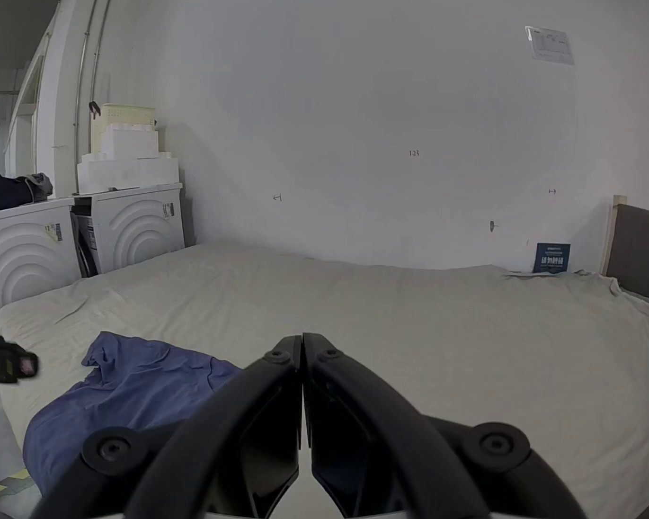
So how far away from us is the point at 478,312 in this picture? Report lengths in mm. Roughly 673mm.
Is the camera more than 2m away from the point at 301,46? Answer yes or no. No.
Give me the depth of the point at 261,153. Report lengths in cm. Roughly 123.1cm.
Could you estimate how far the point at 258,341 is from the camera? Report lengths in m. Roughly 0.595m.
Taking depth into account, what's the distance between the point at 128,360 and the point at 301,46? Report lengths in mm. Roughly 1369mm.
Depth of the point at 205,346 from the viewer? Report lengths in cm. Roughly 55.8cm.
